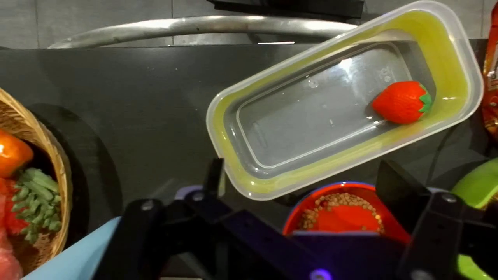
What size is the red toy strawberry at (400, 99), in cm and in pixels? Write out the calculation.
Actual span ~ 4.3 cm
Endpoints: (388, 86), (418, 119)
Span in the image = sqrt((418 - 388)**2 + (119 - 86)**2) = 45 px
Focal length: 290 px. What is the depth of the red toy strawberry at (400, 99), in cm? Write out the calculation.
Depth = focal length * actual span / span in the image = 290 * 4.3 / 45 = 27.7 cm
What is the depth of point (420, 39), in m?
0.29
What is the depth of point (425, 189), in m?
0.13
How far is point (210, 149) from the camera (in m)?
0.34
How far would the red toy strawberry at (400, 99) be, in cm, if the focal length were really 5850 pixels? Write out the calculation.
Depth = focal length * actual span / span in the image = 5850 * 4.3 / 45 = 559.0 cm
